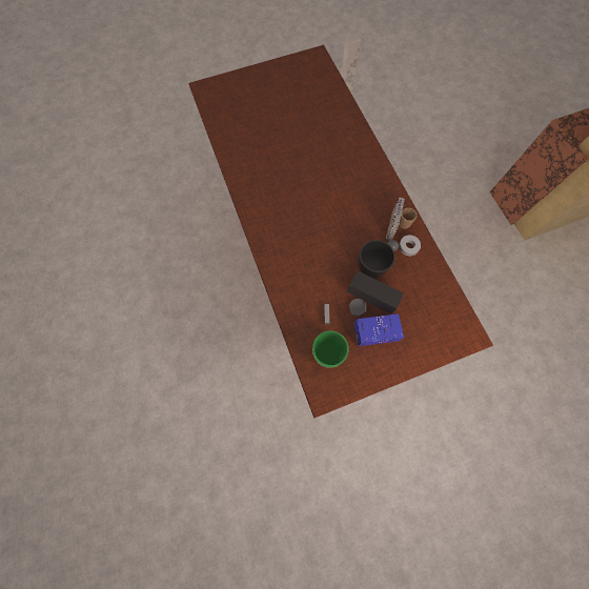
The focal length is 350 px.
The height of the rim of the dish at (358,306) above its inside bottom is 0.4 in.
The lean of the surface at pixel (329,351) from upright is 90°.
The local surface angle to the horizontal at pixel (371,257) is 1°.
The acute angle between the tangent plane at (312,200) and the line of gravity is 90°.
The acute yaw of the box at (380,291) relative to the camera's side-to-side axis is 28°.
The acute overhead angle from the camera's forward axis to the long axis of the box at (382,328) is 84°.
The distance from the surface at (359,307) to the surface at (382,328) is 4.5 in.
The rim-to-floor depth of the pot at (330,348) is 3.1 in.
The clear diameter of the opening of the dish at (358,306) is 2.1 in.
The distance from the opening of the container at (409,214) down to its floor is 2.1 in.
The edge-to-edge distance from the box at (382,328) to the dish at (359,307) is 0.9 in.
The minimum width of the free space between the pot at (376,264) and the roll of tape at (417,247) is 2.2 in.
